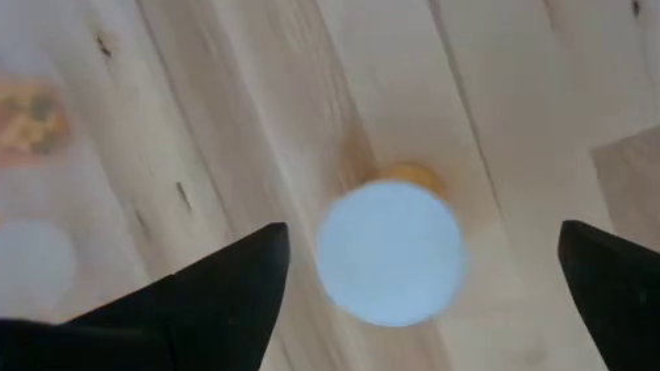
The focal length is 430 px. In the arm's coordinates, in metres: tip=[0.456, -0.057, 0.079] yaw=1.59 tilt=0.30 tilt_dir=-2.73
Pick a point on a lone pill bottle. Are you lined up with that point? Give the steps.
Lone pill bottle: at (389, 251)
Spot straight below the gripper: (430, 228)
Gap right in the picture ≈ -0.012 m
Gap up in the picture ≈ -0.008 m
Picture right, in the arm's axes = (cos(yaw), sin(yaw)) = (cos(1.59), sin(1.59)) = (-0.019, 1.000)
Picture up, in the arm's axes = (-sin(yaw), cos(yaw)) = (-1.000, -0.019)
Move = gap right × picture right + gap up × picture up = -0.012 × (-0.019, 1.000) + (-0.008) × (-1.000, -0.019) = (0.008, -0.012) m
New position = tip + move = (0.456, -0.057) + (0.008, -0.012) = (0.464, -0.069) m
Length of the move = √(0.008² + (-0.012)²) = 0.014 m
Lined up (within 0.02 m)? 0.014 < 0.02, so yes
